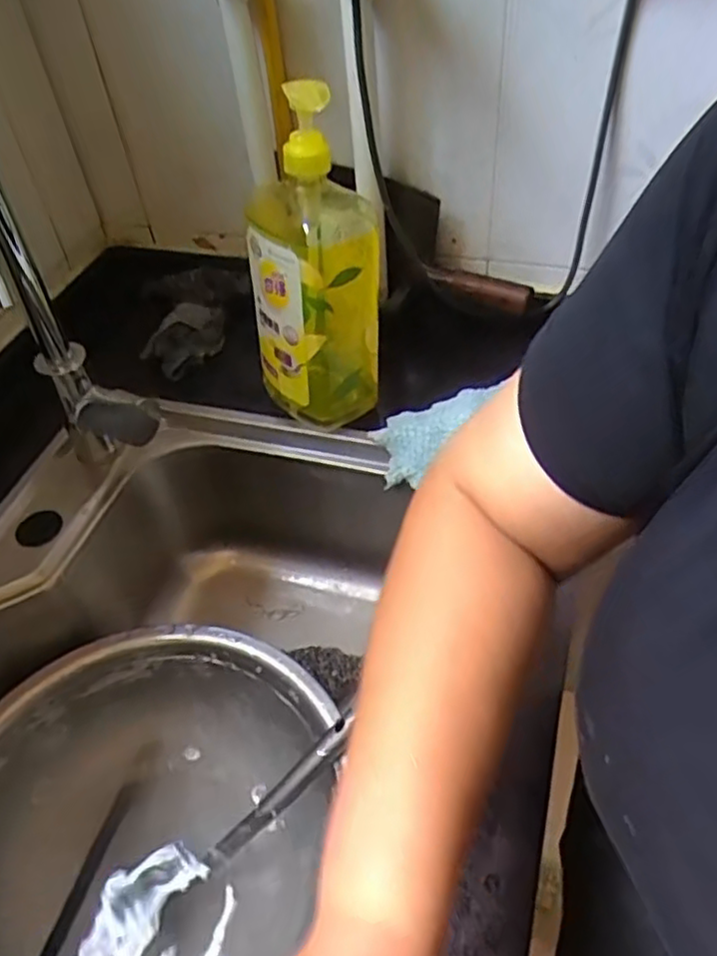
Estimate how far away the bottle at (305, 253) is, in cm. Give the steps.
Edges: (298, 78), (334, 428)
True size ~ 29.2 cm
Size in pixels = sqrt((334 - 298)**2 + (428 - 78)**2) = 352 px
Focal length ~ 700 px
Depth = focal length * true size / size in pixels = 700 * 29.2 / 352 = 58.1 cm
